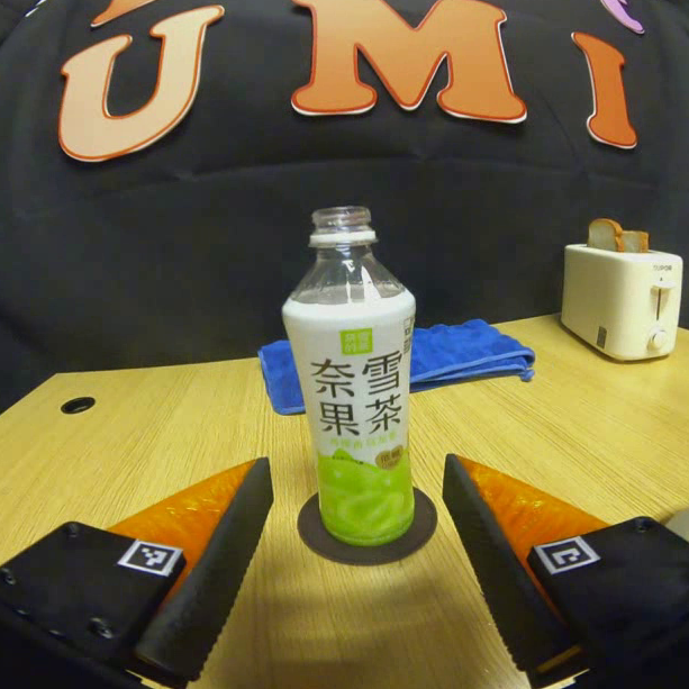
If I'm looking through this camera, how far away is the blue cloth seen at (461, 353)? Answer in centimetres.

46.5

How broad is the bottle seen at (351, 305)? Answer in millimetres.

49

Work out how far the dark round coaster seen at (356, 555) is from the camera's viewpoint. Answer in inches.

7.5

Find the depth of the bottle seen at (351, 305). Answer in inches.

5.6

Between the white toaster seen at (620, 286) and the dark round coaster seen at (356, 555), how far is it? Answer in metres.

0.474

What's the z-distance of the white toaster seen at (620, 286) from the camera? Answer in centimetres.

39.2

